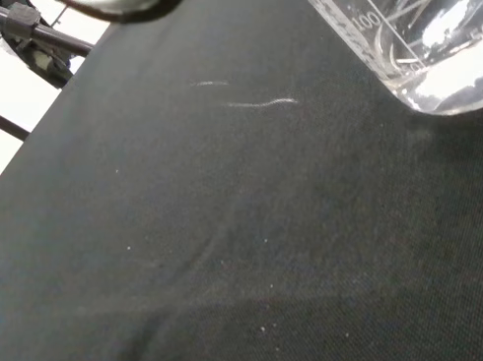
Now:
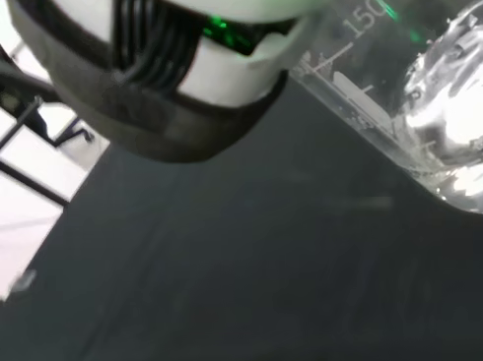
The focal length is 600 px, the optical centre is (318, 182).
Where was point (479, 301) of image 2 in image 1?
[354, 233]
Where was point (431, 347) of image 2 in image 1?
[280, 306]
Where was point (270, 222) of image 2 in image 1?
[164, 149]
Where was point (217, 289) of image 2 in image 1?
[94, 234]
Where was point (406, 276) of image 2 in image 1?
[278, 204]
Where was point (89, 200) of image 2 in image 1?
[33, 144]
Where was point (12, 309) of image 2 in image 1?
out of view
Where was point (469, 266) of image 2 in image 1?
[354, 182]
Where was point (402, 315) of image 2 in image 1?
[260, 258]
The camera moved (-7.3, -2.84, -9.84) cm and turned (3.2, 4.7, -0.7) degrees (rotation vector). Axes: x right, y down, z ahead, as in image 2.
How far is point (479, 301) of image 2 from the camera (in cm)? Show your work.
Same point in image 1: (354, 233)
Lens distortion: small
Corrected for the turn = (354, 233) rotated by (-3.2, -4.7, 0.7) degrees = (304, 267)
Disparity in x = 304 - 479 = -175 px
Pixels from centre = 304 - 318 = -14 px
Depth = (focal length · move right - pixels from centre · move ahead) / disparity = (600 · (-7.3) - (-14) · (-9.84)) / (-175) = (-4380 - 137.76) / (-175) = -4517.76 / (-175) = 25.8 cm
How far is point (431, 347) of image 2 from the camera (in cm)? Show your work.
Same point in image 1: (280, 306)
Lens distortion: small
Corrected for the turn = (280, 306) rotated by (-3.2, -4.7, 0.7) degrees = (228, 342)
Disparity in x = 228 - 431 = -203 px
Pixels from centre = 228 - 318 = -90 px
Depth = (focal length · move right - pixels from centre · move ahead) / disparity = (600 · (-7.3) - (-90) · (-9.84)) / (-203) = (-4380 - 885.6) / (-203) = -5265.6 / (-203) = 25.9 cm
